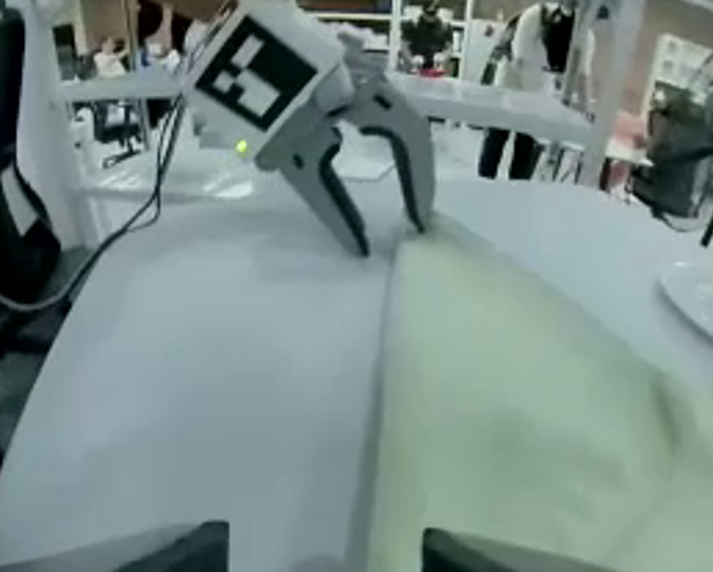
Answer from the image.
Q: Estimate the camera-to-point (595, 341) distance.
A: 25.6 centimetres
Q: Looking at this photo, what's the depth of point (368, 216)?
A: 40.7 centimetres
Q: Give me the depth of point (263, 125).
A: 24.0 centimetres
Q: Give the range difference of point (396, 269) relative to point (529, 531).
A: 18.9 centimetres
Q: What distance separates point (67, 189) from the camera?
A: 152.3 centimetres
